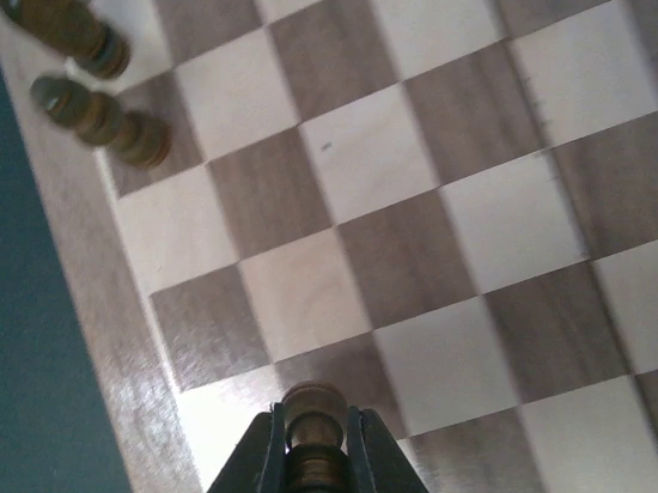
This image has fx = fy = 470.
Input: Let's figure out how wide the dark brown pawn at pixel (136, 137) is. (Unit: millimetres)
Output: 13mm
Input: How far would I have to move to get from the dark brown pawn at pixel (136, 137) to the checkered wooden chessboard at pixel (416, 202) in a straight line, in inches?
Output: 3in
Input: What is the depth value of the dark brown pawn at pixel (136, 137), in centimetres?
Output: 13cm
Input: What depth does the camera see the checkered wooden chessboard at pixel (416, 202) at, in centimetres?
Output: 13cm
